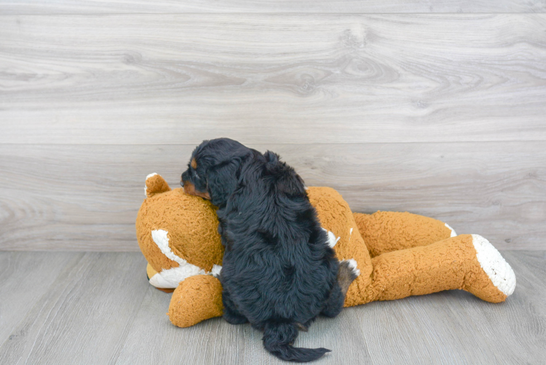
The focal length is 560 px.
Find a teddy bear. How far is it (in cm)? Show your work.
Position in the image: (350, 237)
Endpoints: (139, 243), (509, 265)
Span in the image = sqrt((509 - 139)**2 + (265 - 243)**2) = 371 px
Real span ~ 59.0 cm
Depth = focal length * real span / span in the image = 560 * 59.0 / 371 = 89.1 cm
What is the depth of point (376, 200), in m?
1.08
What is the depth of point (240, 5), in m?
0.99
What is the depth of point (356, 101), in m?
1.03
